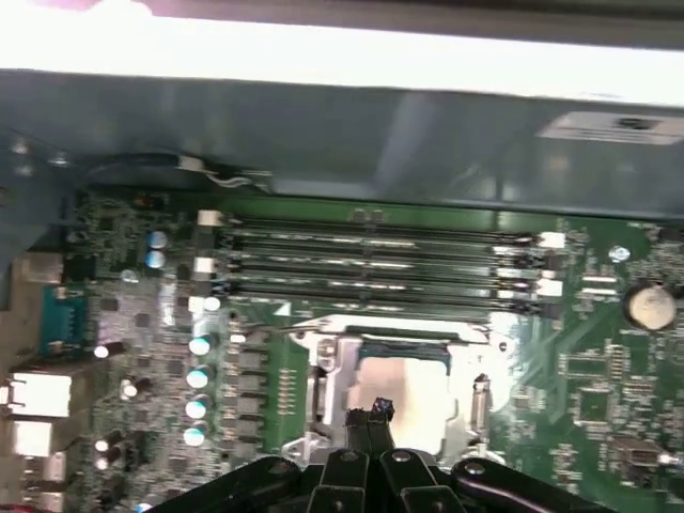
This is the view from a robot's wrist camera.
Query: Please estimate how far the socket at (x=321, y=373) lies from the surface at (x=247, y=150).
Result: ~4.2 in
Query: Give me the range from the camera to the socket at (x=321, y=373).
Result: ~7.7 in
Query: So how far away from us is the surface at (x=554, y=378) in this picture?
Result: ~7.8 in
